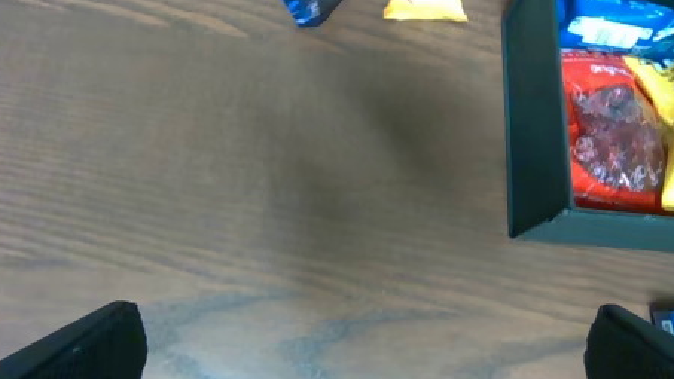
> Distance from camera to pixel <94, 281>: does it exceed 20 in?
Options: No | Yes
No
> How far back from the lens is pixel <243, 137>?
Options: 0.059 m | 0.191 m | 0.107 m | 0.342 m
0.342 m
